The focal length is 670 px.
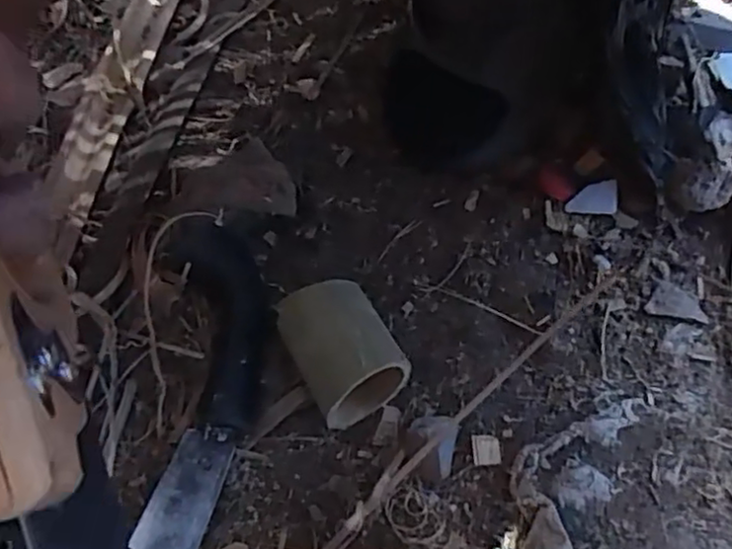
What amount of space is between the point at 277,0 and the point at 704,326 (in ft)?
1.508

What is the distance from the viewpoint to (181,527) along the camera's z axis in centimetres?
38.1

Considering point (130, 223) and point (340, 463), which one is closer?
point (340, 463)

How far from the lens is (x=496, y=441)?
0.418 meters

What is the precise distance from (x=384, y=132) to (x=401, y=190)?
0.186ft

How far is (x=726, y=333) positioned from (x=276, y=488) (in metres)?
0.313

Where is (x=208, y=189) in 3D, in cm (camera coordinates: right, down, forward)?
(-11.2, -6.1, 47.5)

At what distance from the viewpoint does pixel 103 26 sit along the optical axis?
1.997ft

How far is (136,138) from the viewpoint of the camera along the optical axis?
21.51 inches

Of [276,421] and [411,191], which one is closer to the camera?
[276,421]

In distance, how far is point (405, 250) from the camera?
49.9 centimetres

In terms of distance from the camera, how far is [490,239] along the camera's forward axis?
1.633 ft

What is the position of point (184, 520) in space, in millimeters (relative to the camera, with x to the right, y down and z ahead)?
(-105, 142, 382)

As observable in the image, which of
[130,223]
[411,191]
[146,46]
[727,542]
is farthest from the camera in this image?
[146,46]

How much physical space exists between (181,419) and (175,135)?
0.226 metres

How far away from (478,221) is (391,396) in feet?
0.510

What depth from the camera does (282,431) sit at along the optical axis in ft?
1.392

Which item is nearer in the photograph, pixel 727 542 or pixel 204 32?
pixel 727 542

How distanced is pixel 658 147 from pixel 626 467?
21.7 cm

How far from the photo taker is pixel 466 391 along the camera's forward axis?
1.443 feet

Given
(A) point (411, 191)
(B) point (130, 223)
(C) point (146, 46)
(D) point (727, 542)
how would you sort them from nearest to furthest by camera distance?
1. (D) point (727, 542)
2. (B) point (130, 223)
3. (A) point (411, 191)
4. (C) point (146, 46)

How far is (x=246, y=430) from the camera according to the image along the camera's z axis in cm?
41.6

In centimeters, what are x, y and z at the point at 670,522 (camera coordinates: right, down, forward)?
(17.2, 14.1, 38.3)
